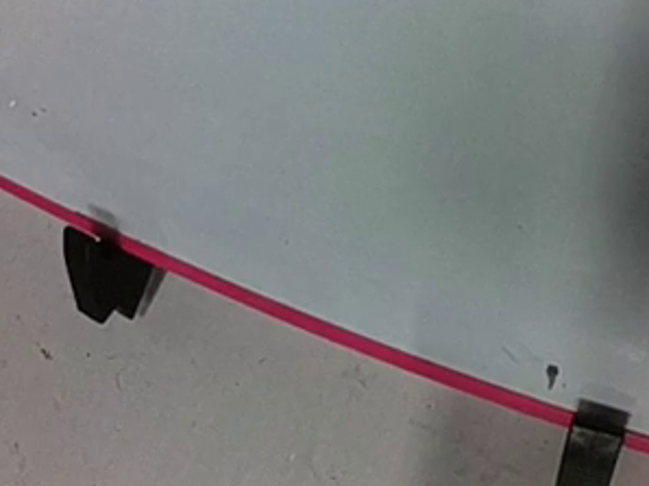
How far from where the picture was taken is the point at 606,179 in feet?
0.440

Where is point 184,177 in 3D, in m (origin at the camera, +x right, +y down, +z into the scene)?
(-0.038, -0.017, 0.198)

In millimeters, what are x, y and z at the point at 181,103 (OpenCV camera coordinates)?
(-36, -34, 182)

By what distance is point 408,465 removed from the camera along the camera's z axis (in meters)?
0.214

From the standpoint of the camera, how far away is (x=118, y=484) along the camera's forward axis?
0.243 metres

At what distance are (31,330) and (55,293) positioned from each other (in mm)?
18

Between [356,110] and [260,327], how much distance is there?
108 millimetres

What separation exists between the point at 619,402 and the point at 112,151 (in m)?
0.151

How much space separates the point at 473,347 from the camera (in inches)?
7.02

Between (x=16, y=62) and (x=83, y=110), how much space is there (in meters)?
0.031

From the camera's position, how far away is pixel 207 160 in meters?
0.189

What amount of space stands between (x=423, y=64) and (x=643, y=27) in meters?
0.044

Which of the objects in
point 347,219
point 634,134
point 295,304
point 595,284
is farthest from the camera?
point 295,304

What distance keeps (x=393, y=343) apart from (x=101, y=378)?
0.119 metres

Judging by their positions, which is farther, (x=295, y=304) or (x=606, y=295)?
(x=295, y=304)

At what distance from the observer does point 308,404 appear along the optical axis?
0.230 metres

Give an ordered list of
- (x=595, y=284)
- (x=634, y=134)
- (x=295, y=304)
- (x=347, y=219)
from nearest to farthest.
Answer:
(x=634, y=134) → (x=595, y=284) → (x=347, y=219) → (x=295, y=304)

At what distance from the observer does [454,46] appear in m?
0.135

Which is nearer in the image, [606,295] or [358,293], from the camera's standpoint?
[606,295]

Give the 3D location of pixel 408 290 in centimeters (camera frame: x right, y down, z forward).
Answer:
(2.0, 1.1, 17.9)

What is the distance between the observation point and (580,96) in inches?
5.01

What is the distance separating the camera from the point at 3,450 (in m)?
0.263

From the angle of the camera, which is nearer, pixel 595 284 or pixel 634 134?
pixel 634 134
